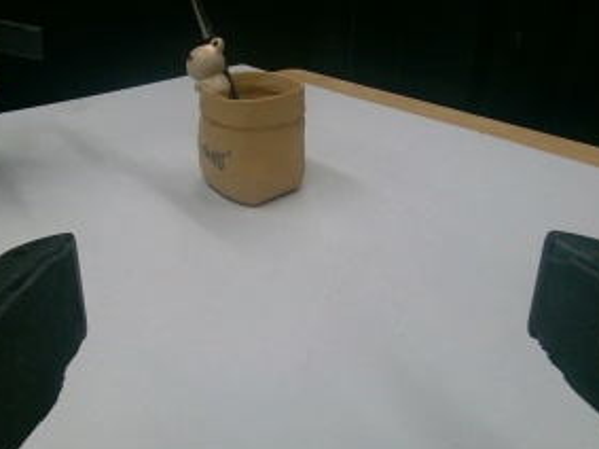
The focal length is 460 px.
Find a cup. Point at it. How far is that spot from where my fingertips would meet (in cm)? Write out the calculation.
Where the fingertips would meet: at (300, 244), depth ~ 11.2 cm
Cup: at (252, 123), depth ~ 30.1 cm
Ahead = object depth - fingertip depth = 30.1 - 11.2 = 18.9 cm
Right of the fingertips ~ -1.6 cm
Down from the fingertips ~ -6.8 cm
Straight-line distance = sqrt(ahead**2 + right**2 + down**2) = sqrt(18.9**2 + (-1.6)**2 + (-6.8)**2) = 20.1 cm
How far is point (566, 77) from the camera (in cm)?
141.8
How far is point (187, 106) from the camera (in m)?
0.537
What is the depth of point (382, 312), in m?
0.235
